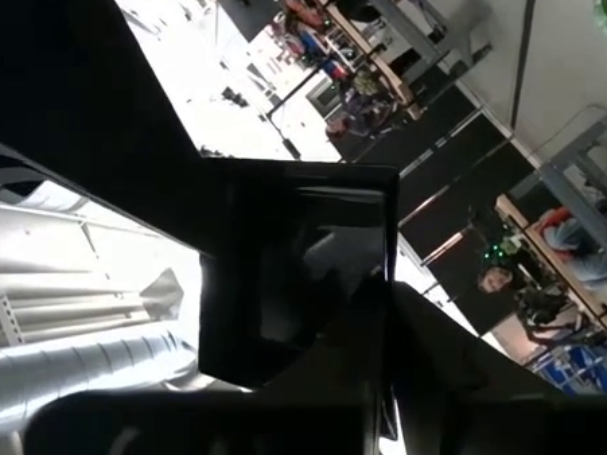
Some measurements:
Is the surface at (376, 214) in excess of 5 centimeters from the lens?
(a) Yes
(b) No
a
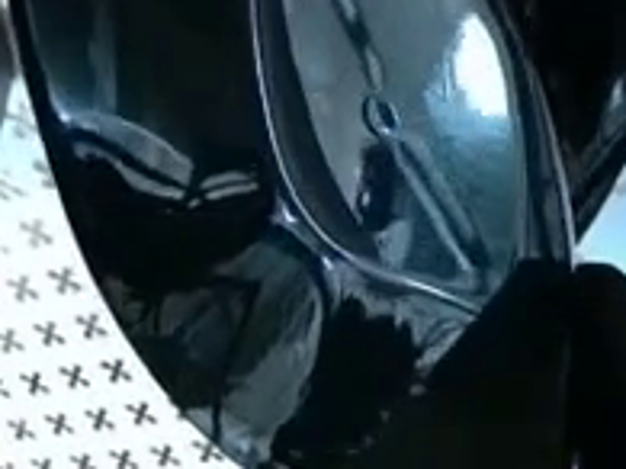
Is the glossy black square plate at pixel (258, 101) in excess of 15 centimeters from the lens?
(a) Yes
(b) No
b
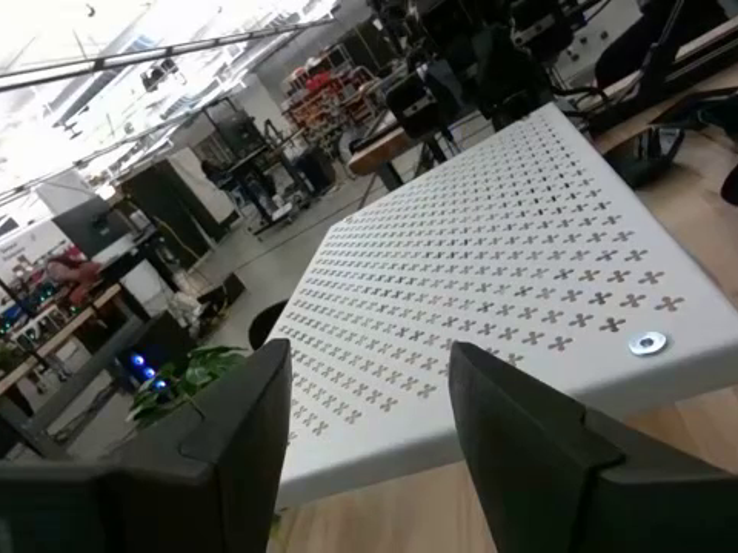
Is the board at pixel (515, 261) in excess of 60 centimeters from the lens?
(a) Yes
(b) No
b
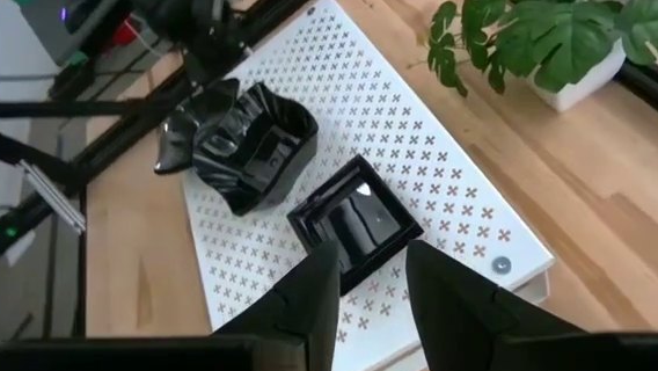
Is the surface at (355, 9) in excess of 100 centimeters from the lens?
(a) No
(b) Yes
a
